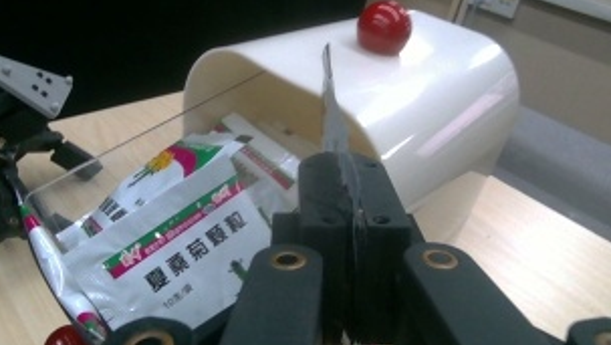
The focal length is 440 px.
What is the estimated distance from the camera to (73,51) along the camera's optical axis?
82.0cm

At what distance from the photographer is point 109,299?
14.8 cm

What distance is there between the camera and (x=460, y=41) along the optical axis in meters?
0.243

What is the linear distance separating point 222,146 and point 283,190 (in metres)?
0.047

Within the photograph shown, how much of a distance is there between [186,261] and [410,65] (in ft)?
0.427

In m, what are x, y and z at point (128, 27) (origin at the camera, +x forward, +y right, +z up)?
(0.876, -0.363, 0.297)

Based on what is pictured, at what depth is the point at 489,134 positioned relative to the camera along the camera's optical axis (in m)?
0.235

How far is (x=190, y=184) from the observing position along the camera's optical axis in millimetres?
169

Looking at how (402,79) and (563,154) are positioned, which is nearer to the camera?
(402,79)

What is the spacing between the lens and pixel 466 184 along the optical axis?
24.1 cm

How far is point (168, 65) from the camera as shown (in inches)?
39.00

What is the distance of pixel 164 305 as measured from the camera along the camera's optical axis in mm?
154

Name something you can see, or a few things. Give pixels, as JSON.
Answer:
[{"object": "thin sachet", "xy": [329, 107]}]

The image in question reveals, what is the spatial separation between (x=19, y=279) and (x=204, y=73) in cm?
22.7

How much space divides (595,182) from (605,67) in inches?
26.13

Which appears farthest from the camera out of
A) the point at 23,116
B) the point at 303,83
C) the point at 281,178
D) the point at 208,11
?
the point at 208,11

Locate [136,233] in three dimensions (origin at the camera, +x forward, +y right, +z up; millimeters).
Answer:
(156, -61, -22)

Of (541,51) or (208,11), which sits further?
(541,51)
